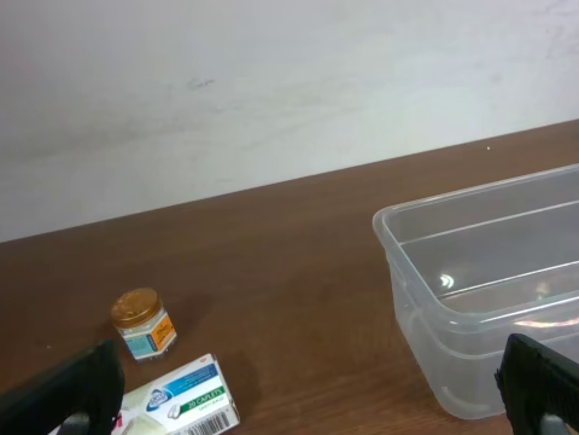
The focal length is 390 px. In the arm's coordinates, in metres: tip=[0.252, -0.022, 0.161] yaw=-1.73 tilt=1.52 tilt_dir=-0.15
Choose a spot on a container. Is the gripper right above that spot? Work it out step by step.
Container: pixel (550, 255)
Going straight down, the gripper lands: below the picture
Gap right in the picture ≈ 0.191 m
Gap up in the picture ≈ 0.222 m
Picture right, in the arm's axes = (cos(yaw), sin(yaw)) = (cos(-1.73), sin(-1.73)) = (-0.159, -0.987)
Picture up, in the arm's axes = (-sin(yaw), cos(yaw)) = (0.987, -0.159)
Move = gap right · picture right + gap up · picture up = 0.191 · (-0.159, -0.987) + 0.222 · (0.987, -0.159) = (0.189, -0.224) m
New position = tip + move = (0.252, -0.022) + (0.189, -0.224) = (0.441, -0.246) m
Length of the move = √(0.189² + (-0.224)²) = 0.293 m
Lined up (within 0.02 m)? 0.293 ≥ 0.02, so no
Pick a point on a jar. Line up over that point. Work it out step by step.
Jar: pixel (138, 313)
Going straight down, the gripper lands: below the picture
Gap right in the picture ≈ -0.161 m
Gap up in the picture ≈ 0.172 m
Picture right, in the arm's axes = (cos(yaw), sin(yaw)) = (cos(-1.73), sin(-1.73)) = (-0.159, -0.987)
Picture up, in the arm's axes = (-sin(yaw), cos(yaw)) = (0.987, -0.159)
Move = gap right · picture right + gap up · picture up = -0.161 · (-0.159, -0.987) + 0.172 · (0.987, -0.159) = (0.195, 0.132) m
New position = tip + move = (0.252, -0.022) + (0.195, 0.132) = (0.447, 0.110) m
Length of the move = √(0.195² + 0.132²) = 0.235 m
Already lined up (within 0.02 m)? 0.235 ≥ 0.02, so no
